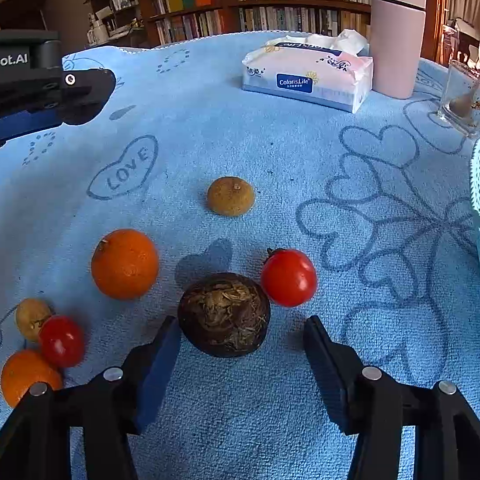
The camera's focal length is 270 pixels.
1. On which side should I place a label so it stays clear of the tissue pack, left or right?
left
2. Splitting the image down the middle and listing items per half, on which half's list, left or right, does the tissue pack appear?
right
3. With scissors working up from the picture's bottom, which of the tissue pack or the red cherry tomato seen at (287, 278) do they reach first?
the red cherry tomato
4. If a flash went off at the camera, which object would its light reach first, the red cherry tomato seen at (287, 278) or the tissue pack?
the red cherry tomato
5. Suppose one were moved onto the camera's line of sight to the other, both keeping their distances. Which of the tissue pack or the red cherry tomato seen at (287, 278) would be blocked?
the tissue pack
